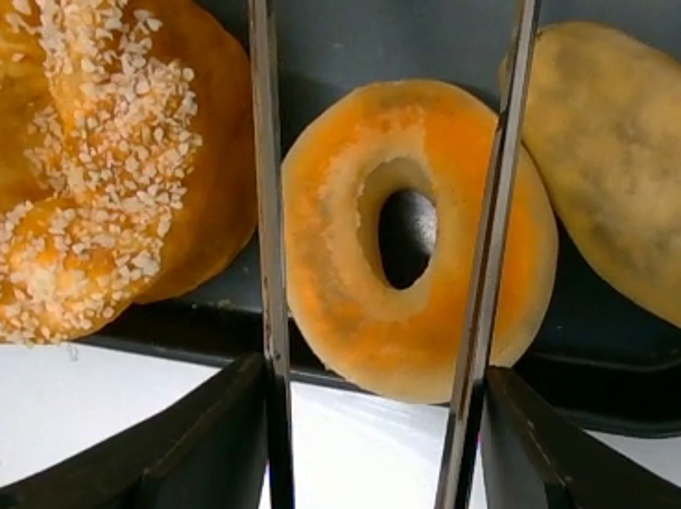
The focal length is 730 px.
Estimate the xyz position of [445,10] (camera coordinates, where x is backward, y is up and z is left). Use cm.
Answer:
(-23.9, 8.0, -3.5)

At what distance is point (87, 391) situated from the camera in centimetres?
29.9

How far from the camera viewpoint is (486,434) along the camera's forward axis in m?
0.129

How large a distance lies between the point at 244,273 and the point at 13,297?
8.3 cm

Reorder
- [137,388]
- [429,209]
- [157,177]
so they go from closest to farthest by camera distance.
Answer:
[157,177] → [429,209] → [137,388]

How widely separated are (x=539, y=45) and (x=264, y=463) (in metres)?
0.137

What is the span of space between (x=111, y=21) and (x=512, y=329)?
134 millimetres

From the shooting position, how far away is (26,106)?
237 millimetres

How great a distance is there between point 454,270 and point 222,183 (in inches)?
2.85

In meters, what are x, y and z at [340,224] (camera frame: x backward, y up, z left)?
(-0.212, 0.009, 0.000)

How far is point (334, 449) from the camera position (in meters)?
0.267

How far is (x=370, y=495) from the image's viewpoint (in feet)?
0.867

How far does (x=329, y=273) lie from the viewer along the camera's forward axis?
21.1cm

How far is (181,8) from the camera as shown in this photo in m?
0.229

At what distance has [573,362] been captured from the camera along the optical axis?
0.770 ft

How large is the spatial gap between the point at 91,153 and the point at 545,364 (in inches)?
6.00

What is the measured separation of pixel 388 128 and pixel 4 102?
0.387ft

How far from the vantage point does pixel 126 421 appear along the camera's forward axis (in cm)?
29.4

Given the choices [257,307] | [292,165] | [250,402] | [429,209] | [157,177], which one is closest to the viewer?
[250,402]

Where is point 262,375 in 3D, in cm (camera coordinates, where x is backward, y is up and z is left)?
(-14.3, -2.4, 1.5)

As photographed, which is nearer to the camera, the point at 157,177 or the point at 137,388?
the point at 157,177

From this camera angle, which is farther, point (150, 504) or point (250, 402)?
point (250, 402)
